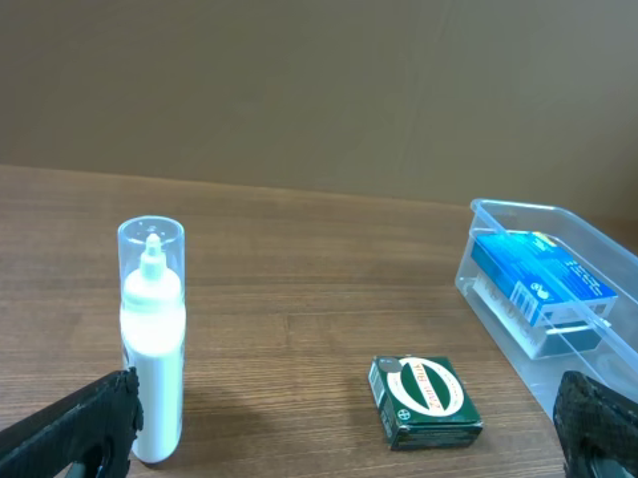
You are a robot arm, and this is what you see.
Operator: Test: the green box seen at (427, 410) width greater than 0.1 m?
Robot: No.
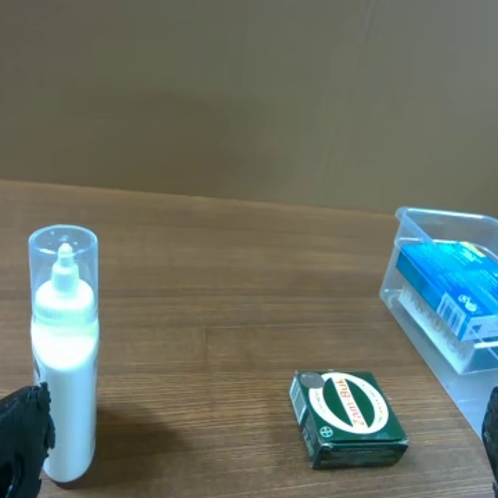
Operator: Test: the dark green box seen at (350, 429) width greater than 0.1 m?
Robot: No.
